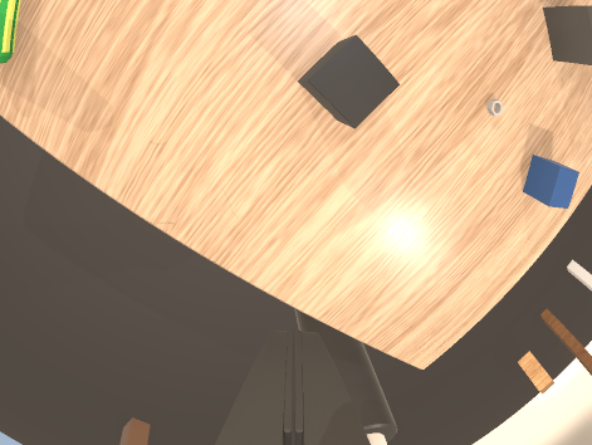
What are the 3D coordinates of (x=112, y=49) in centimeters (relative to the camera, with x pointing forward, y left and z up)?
(12.0, 9.3, 8.8)

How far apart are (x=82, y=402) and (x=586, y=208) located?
3464 mm

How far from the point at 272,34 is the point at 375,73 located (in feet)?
0.18

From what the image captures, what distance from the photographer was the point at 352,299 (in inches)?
8.27

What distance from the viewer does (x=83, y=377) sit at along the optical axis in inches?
51.88

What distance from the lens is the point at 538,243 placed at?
0.22 metres

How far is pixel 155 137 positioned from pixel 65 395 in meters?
2.22

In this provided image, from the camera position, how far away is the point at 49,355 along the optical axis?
1.22 meters

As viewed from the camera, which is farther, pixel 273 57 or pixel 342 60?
pixel 273 57

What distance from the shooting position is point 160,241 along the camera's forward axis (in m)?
1.04

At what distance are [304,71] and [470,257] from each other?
7.10 inches

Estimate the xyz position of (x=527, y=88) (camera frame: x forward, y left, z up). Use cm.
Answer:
(15.7, -16.0, 9.4)

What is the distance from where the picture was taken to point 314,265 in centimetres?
19.2

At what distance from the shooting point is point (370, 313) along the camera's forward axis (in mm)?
219

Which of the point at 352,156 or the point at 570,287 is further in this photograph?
the point at 570,287

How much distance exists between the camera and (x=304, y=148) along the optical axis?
159mm

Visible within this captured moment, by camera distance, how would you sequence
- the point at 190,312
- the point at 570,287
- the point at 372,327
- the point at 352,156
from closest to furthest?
the point at 352,156, the point at 372,327, the point at 190,312, the point at 570,287
